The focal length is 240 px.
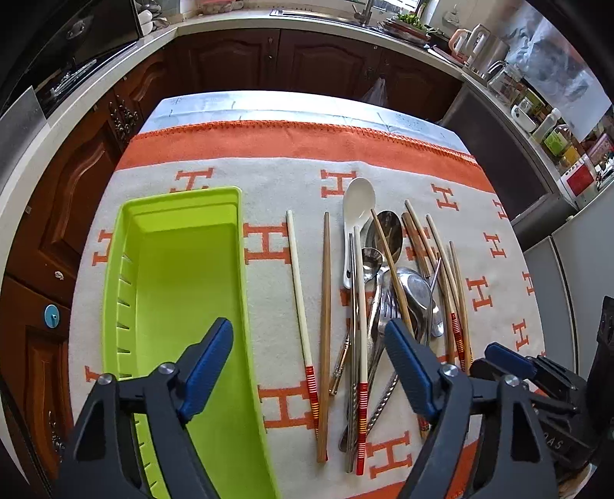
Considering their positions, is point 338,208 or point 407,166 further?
point 407,166

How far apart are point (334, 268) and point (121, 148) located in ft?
1.77

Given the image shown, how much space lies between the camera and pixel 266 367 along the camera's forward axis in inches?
6.94

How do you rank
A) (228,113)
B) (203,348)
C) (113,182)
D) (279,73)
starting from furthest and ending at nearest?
(279,73) → (228,113) → (113,182) → (203,348)

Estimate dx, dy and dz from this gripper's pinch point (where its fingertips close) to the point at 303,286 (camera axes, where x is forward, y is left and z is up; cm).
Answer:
(8.1, 0.2, 1.2)

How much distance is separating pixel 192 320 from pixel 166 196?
4.32 inches

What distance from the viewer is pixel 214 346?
0.09 m

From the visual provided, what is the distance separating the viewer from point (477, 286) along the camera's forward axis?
0.25 m

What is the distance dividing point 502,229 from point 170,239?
0.50 metres

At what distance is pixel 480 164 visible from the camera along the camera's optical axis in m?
0.63

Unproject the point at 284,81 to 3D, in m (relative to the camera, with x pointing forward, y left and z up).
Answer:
(0.662, 0.077, 0.640)

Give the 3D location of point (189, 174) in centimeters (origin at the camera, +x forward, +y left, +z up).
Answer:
(24.2, 13.7, 10.2)

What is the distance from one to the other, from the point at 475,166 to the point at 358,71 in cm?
57.5

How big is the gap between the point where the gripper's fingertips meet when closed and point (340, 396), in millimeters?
97

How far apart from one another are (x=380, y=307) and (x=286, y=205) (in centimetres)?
14.0

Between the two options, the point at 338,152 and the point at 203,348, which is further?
the point at 338,152

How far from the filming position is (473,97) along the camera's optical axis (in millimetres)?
564

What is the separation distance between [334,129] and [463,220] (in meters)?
0.24

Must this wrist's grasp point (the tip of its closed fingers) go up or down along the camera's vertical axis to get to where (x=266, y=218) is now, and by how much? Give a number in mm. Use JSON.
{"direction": "up", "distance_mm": 77}

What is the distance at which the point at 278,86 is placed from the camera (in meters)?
0.68

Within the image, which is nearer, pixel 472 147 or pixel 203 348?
pixel 203 348

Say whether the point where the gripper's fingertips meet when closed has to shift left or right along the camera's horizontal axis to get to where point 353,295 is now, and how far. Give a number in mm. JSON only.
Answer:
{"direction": "right", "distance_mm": 42}

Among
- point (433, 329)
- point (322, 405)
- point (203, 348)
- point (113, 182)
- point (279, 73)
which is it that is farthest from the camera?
point (279, 73)

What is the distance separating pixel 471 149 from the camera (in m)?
0.66

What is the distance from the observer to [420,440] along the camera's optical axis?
0.16 m

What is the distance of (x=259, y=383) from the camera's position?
170 mm

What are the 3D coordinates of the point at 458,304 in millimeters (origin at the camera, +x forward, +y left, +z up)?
(227, -175, -51)
